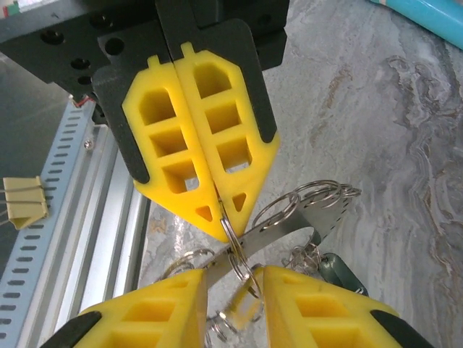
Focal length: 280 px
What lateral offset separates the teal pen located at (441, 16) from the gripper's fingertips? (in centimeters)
23.5 cm to the right, more or less.
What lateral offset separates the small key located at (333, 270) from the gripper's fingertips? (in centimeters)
8.0 cm to the right, more or less.
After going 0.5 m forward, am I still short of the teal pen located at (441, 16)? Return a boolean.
False
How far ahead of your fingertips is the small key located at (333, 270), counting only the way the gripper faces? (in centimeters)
Something like 10.0 cm.
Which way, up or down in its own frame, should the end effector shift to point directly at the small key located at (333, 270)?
Move the gripper down.
